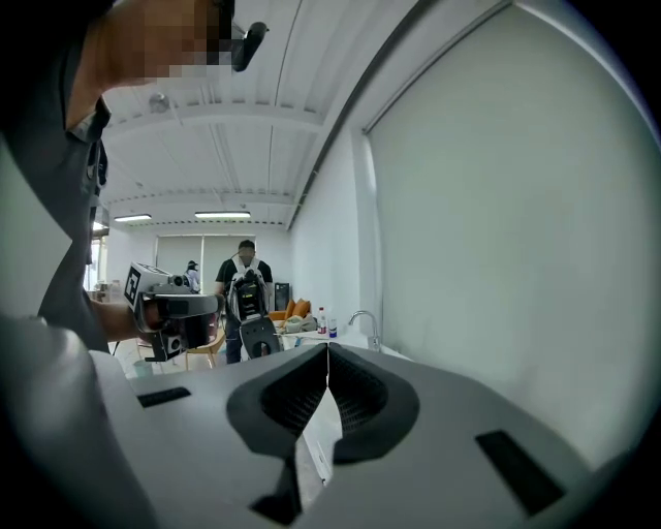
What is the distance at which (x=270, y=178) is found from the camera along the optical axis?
7.593ft

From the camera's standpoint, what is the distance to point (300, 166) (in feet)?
6.919

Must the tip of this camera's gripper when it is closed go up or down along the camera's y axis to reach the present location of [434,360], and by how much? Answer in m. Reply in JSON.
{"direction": "down", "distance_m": 0.448}

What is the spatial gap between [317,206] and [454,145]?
1721 millimetres

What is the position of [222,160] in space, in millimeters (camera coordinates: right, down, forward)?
(-1505, -1468, 1680)

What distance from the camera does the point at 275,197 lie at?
2.844 meters

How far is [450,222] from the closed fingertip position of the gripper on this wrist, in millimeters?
820

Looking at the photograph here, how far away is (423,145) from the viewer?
0.699m

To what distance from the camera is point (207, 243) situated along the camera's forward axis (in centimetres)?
371.0

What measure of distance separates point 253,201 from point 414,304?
10.056 ft

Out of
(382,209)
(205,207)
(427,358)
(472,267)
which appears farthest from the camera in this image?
(205,207)

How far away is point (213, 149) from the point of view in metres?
1.446

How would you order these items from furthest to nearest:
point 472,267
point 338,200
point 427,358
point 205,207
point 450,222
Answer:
1. point 205,207
2. point 338,200
3. point 427,358
4. point 450,222
5. point 472,267

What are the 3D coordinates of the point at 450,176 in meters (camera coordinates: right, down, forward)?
(0.586, -0.437, 0.589)

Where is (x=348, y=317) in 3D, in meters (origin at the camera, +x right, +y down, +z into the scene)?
(0.142, 0.409, 1.188)

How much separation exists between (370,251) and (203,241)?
15.302 ft

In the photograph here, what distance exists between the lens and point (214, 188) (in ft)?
7.545

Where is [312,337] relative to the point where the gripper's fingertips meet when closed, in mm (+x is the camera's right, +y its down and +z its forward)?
(-123, 463, 957)

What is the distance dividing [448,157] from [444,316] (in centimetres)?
79.6

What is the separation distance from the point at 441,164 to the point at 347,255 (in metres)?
0.870

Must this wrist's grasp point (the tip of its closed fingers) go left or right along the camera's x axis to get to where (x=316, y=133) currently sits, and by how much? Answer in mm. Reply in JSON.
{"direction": "left", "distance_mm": 156}

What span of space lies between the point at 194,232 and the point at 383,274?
189.85 inches

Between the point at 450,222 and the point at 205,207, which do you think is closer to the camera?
the point at 450,222

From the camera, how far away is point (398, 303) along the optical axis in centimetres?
95.4

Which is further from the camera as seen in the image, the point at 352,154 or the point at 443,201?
the point at 352,154

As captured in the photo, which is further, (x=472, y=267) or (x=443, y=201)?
(x=443, y=201)

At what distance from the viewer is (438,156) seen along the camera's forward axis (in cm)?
63.0
